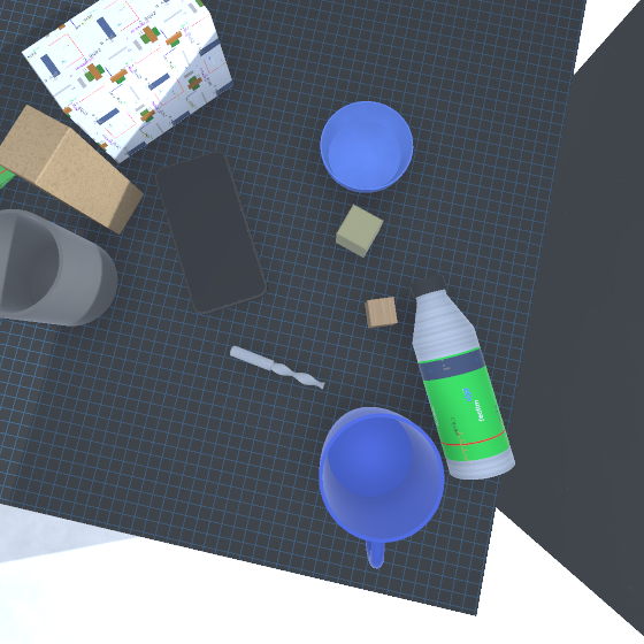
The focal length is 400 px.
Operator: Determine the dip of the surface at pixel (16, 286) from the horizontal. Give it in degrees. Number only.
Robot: 90
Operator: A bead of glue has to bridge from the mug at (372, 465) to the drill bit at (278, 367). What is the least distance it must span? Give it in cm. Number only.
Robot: 3.0
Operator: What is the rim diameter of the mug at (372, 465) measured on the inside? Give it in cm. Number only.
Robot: 8.5
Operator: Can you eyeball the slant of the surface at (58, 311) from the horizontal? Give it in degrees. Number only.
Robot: 90
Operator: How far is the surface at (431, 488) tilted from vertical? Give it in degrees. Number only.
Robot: 1
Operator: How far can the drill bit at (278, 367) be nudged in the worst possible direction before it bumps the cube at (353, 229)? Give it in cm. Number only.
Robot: 12.2
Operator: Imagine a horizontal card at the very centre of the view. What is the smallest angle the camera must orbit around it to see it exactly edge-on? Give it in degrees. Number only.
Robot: 85
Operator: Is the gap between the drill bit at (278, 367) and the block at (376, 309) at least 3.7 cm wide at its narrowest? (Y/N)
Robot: Y
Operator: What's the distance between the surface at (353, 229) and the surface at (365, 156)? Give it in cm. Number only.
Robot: 8.7
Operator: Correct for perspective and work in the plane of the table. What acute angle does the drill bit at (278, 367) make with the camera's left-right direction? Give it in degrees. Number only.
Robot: 21
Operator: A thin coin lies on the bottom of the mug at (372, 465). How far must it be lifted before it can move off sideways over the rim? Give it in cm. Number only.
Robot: 7.4
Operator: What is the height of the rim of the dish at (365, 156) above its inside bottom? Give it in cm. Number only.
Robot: 1.9
